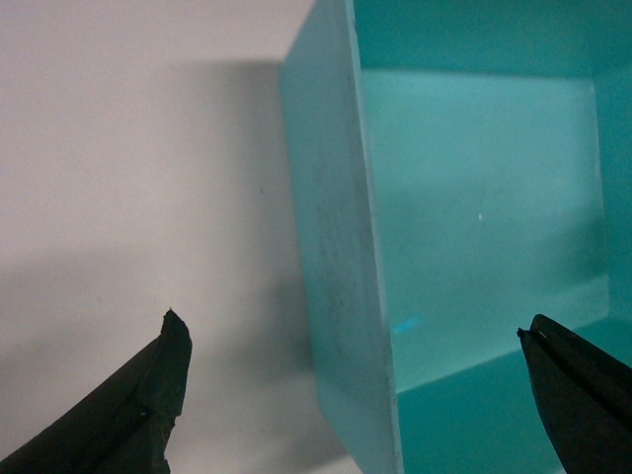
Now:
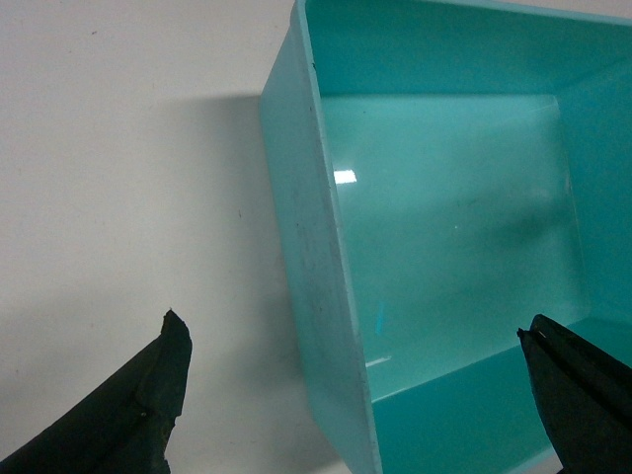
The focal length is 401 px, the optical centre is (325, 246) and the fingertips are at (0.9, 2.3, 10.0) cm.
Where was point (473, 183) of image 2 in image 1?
[502, 171]
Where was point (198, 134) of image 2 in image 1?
[212, 101]
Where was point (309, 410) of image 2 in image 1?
[318, 402]
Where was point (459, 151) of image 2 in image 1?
[490, 136]
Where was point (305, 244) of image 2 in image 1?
[327, 230]
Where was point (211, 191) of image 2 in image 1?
[224, 163]
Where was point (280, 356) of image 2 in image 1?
[290, 348]
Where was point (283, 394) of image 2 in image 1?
[292, 386]
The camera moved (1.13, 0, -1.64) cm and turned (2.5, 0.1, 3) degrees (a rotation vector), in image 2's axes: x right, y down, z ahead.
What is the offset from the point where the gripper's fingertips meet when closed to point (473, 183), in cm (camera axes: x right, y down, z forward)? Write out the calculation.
Same point in image 1: (502, 171)
Lens distortion: small
Corrected for the turn = (502, 171) rotated by (-2.5, -0.1, -3) degrees = (496, 180)
Shift in x = 496 - 473 = 23 px
Pixels from centre = 496 - 325 = 171 px
Depth = (focal length * move right - pixels from centre * move ahead) / shift = (401 * 1.13 - 171 * (-1.64)) / 23 = (453.13 - (-280.44)) / 23 = 733.57 / 23 = 31.9 cm
Right of the camera = (x - centre x) * depth / focal length = (473 - 325) * 31.9 / 401 = 11.8 cm
Down from the camera = (y - centre y) * depth / focal length = (183 - 246) * 31.9 / 401 = -5.0 cm
Offset = (right, down, depth) - fingertips = (11.8, -5.0, 31.9) - (0.9, 2.3, 10.0) = (10.9, -7.3, 21.9) cm
If I closed now, would that point be between the fingertips? no
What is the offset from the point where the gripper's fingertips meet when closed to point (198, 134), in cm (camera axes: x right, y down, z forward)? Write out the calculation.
Same point in image 1: (212, 101)
Lens distortion: small
Corrected for the turn = (212, 101) rotated by (-2.5, -0.1, -3) degrees = (206, 126)
Shift in x = 206 - 198 = 8 px, too small to triangulate
Depth by eye ≈ 23.2 cm
Right of the camera = (x - centre x) * depth / focal length = (198 - 325) * 23.2 / 401 = -7.3 cm
Down from the camera = (y - centre y) * depth / focal length = (134 - 246) * 23.2 / 401 = -6.5 cm
Offset = (right, down, depth) - fingertips = (-7.3, -6.5, 23.2) - (0.9, 2.3, 10.0) = (-8.2, -8.8, 13.2) cm
If I closed now, would that point be between the fingertips? no
